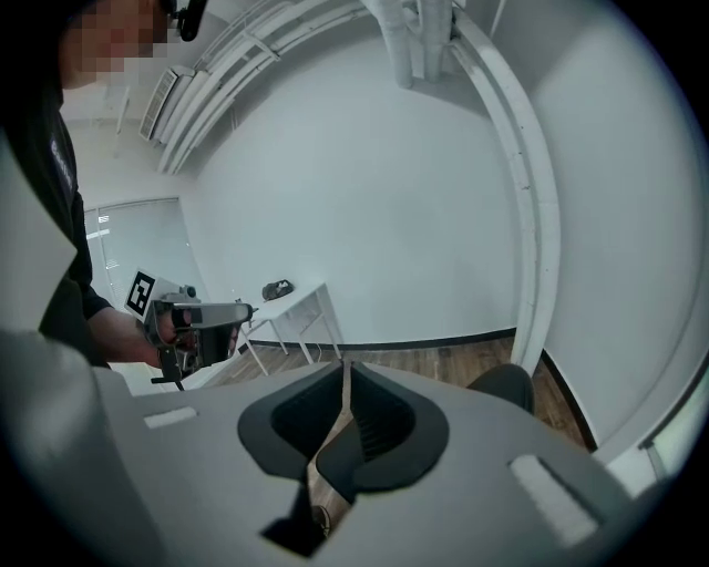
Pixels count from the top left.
1. How far off is pixel (x=429, y=334) from whoever took this picture?
a. 2.80 m
b. 1.32 m
b.
2. I need to know which is nearer the camera, pixel (x=294, y=158) or pixel (x=503, y=317).
a. pixel (x=294, y=158)
b. pixel (x=503, y=317)
b.
3. Tell me the distance from the camera to pixel (x=351, y=152).
a. 1.07 m
b. 0.51 m
a.
4. Compute the depth of pixel (x=419, y=305) in camera coordinates.
a. 1.98 m
b. 1.27 m
c. 0.82 m
d. 0.52 m
b.
5. Depth to pixel (x=396, y=351), please.
a. 14.68 m
b. 3.14 m
c. 1.45 m
d. 6.78 m
c.
6. What's the distance to pixel (x=495, y=305) from the camera position?
a. 1.05 m
b. 0.49 m
a.
7. How distant is pixel (x=294, y=158) from pixel (x=495, y=305)?
a. 2.04 m
b. 1.30 m
a.
